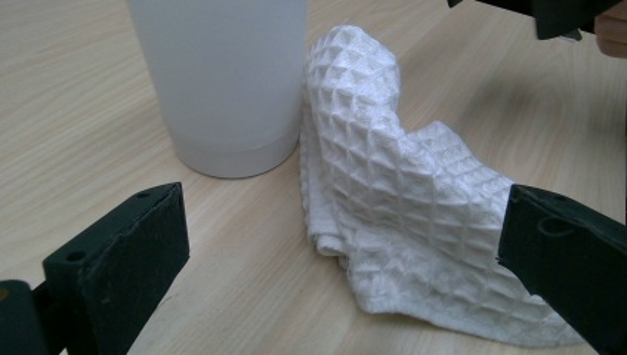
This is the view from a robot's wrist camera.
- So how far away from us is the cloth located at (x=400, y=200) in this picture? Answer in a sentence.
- It's 11.2cm away.
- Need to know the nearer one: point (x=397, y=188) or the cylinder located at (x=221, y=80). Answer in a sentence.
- It looks like point (x=397, y=188) is nearer.
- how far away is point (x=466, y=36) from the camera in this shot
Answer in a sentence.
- I'd estimate 34.4cm.
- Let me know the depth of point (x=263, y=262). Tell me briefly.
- Approximately 15.7cm.
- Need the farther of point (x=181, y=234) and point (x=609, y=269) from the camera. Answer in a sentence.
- That's point (x=181, y=234).
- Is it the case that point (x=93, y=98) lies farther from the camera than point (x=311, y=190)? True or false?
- true
